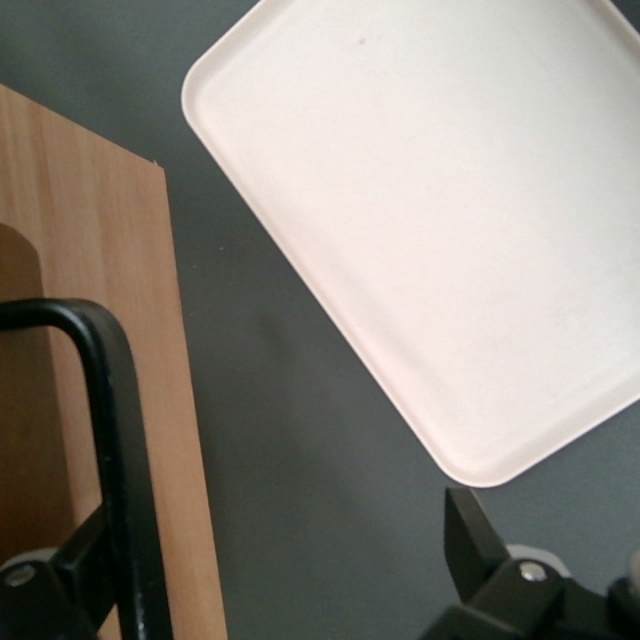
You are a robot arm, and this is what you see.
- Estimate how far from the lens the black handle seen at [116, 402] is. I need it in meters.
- 0.123 meters.
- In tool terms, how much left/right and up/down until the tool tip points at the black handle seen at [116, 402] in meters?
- Left by 0.039 meters / up by 0.037 meters.
